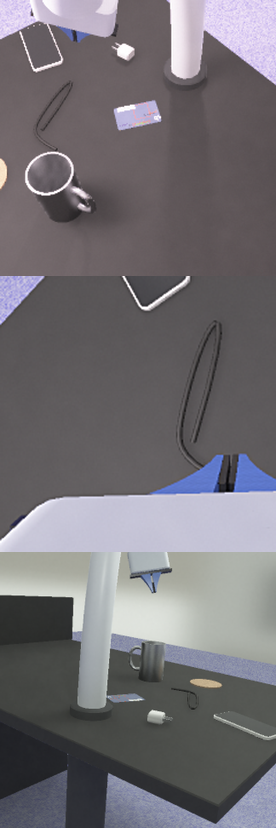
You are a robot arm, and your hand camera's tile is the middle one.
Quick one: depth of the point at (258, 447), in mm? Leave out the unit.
399
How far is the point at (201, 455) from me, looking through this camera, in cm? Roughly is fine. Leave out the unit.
43
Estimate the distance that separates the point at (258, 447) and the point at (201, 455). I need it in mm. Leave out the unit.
61
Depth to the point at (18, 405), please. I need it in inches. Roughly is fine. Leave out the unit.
22
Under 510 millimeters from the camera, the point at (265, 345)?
Yes
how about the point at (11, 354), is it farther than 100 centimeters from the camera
No
